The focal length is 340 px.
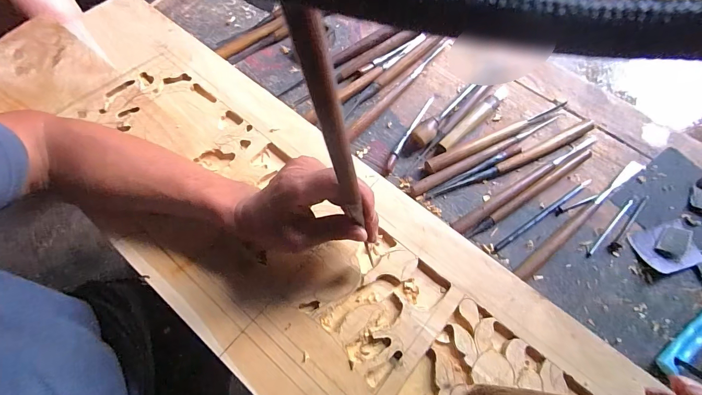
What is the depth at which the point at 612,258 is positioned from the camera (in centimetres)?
41.6

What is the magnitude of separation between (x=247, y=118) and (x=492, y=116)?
1.134 ft

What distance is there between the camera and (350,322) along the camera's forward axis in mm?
344

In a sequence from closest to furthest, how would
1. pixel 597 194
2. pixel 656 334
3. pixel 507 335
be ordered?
1. pixel 507 335
2. pixel 656 334
3. pixel 597 194

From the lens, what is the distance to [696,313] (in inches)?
15.37

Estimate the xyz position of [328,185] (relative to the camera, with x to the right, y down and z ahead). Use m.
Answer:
(-0.018, -0.010, 0.269)

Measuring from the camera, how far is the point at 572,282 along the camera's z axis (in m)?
0.41

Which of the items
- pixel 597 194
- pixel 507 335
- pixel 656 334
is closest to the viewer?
pixel 507 335

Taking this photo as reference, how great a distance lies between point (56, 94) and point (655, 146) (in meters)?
0.83

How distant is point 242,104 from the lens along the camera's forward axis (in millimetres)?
440

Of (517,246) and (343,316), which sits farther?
(517,246)

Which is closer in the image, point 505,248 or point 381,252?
point 381,252

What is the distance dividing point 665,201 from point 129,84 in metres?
0.72

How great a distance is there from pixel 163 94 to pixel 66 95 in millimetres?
128

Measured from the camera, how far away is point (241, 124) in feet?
1.41

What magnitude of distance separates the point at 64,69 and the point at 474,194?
0.58 m

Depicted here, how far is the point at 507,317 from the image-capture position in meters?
0.34

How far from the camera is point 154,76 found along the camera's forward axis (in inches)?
17.97

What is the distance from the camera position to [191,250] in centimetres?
36.4

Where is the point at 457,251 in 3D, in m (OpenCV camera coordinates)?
(0.117, 0.059, 0.367)

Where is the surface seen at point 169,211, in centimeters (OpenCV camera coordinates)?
(-18.9, 1.4, 35.0)

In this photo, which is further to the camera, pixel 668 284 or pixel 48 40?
pixel 48 40

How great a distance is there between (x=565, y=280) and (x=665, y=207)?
0.574 feet
